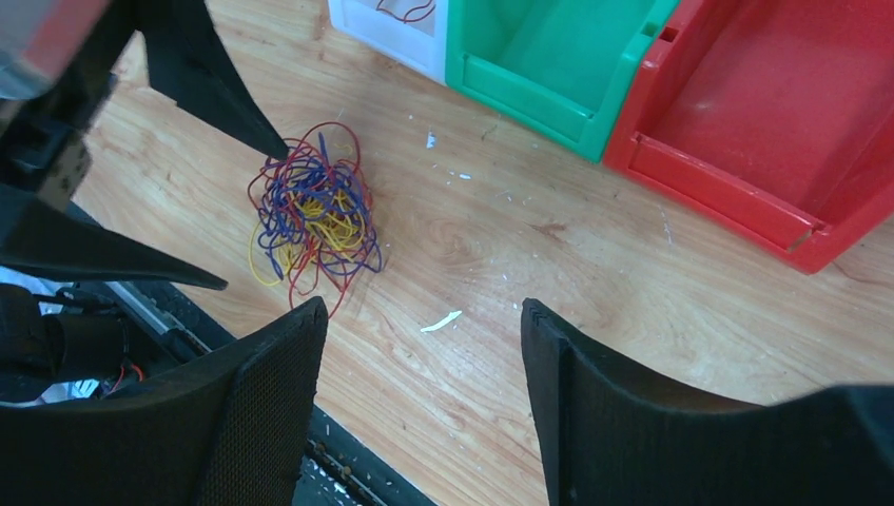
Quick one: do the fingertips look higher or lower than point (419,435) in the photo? The fingertips are higher in the photo.
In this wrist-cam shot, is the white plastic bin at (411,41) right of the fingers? nope
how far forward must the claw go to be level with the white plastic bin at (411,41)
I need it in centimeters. Something like 23.4 centimeters.
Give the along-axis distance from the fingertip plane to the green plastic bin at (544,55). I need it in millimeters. Around 229 millimeters forward.
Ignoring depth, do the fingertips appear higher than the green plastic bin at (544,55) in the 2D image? Nope.
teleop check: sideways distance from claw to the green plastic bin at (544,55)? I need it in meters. It's 0.077 meters to the right.
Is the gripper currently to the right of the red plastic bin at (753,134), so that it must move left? nope
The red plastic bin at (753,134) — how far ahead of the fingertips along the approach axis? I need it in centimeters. Roughly 14.0 centimeters.
